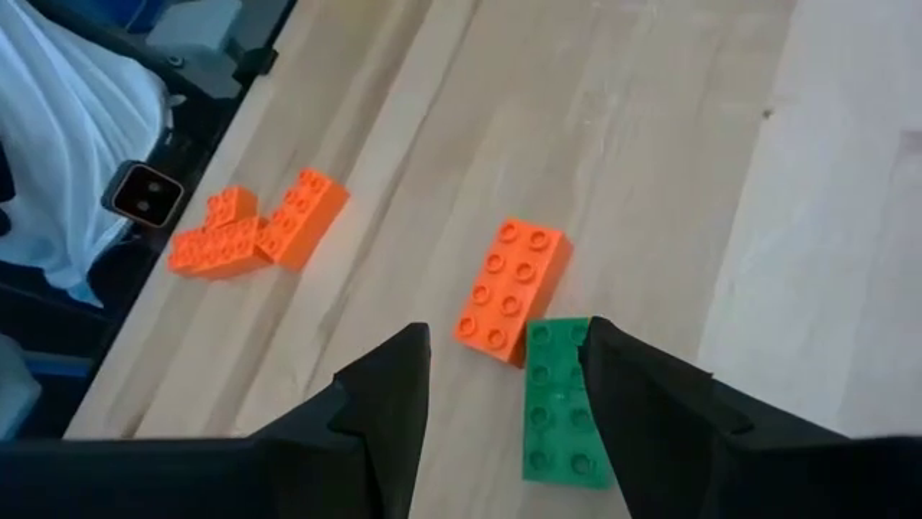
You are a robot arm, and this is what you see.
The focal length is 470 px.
Query: How long is the orange brick at x=512, y=286? (Unit: m)
Result: approx. 0.064 m
Query: Estimate the true distance between the orange brick at x=512, y=286 and the green brick at x=561, y=400. (Unit: m)
Result: approx. 0.054 m
Query: What's the depth of the orange brick at x=512, y=286 in this frame? (Unit: m)
Result: approx. 0.211 m
